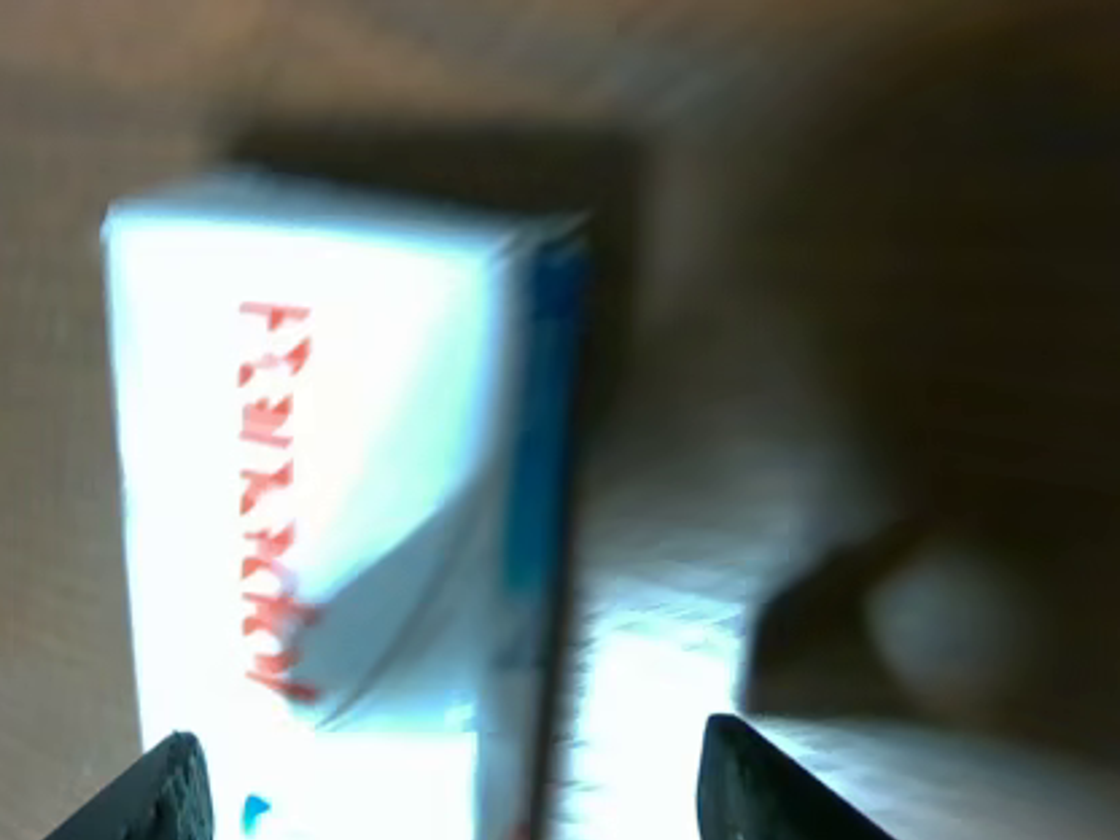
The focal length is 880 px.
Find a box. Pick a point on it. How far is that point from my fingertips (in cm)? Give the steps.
Where the fingertips would meet: at (434, 802), depth ~ 9.5 cm
Box: at (345, 321), depth ~ 8.4 cm
Ahead = object depth - fingertip depth = 8.4 - 9.5 = -1.1 cm
Right of the fingertips ~ -0.8 cm
Down from the fingertips ~ -5.0 cm
Distance = sqrt(ahead**2 + right**2 + down**2) = sqrt((-1.1)**2 + (-0.8)**2 + (-5.0)**2) = 5.2 cm
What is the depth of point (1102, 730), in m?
0.085
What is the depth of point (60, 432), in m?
0.145
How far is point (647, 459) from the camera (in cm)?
9.9
